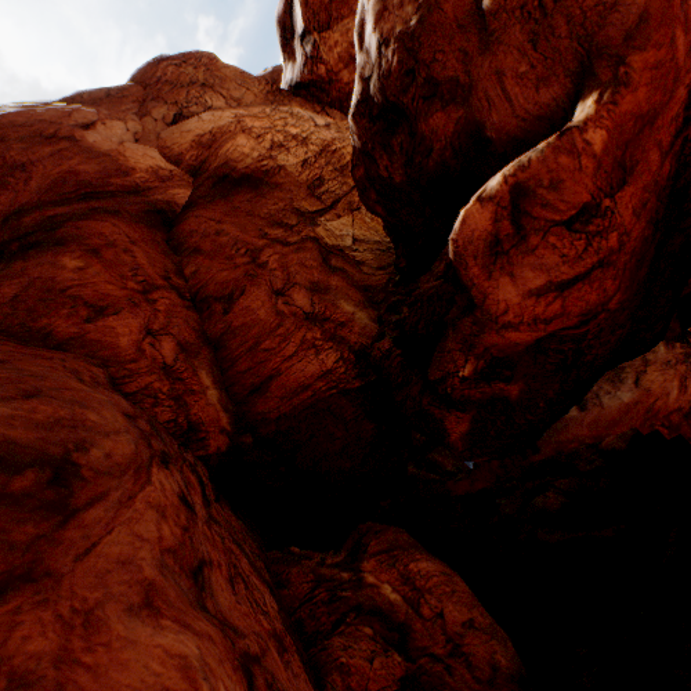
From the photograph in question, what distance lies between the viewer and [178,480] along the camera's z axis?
10.8 metres

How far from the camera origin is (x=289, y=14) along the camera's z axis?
26.8 m

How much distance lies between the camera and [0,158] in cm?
1641

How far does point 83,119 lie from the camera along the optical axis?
20465 millimetres

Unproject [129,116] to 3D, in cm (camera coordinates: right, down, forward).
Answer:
(-1137, -1190, 2289)

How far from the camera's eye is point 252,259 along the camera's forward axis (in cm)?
1629

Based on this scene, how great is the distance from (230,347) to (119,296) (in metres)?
4.03

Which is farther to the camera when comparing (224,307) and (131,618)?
(224,307)

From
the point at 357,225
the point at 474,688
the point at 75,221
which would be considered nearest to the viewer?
the point at 474,688

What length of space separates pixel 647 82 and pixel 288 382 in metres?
11.8

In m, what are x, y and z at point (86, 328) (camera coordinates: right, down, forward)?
(-8.30, -0.54, 13.48)

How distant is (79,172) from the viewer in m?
16.5

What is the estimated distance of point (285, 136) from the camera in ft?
64.9

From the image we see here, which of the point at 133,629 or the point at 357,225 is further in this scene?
the point at 357,225

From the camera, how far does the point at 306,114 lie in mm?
22191

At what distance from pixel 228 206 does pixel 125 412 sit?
944 centimetres

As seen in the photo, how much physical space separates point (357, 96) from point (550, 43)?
5.80 metres

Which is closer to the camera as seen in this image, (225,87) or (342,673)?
(342,673)

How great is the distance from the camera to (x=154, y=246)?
621 inches

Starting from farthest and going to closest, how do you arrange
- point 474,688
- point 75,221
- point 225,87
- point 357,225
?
point 225,87, point 357,225, point 75,221, point 474,688

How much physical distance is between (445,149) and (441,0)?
9.72 ft

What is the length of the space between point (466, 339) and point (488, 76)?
5403 millimetres

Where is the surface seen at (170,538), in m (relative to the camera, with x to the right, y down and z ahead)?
(-3.73, 4.10, 8.88)
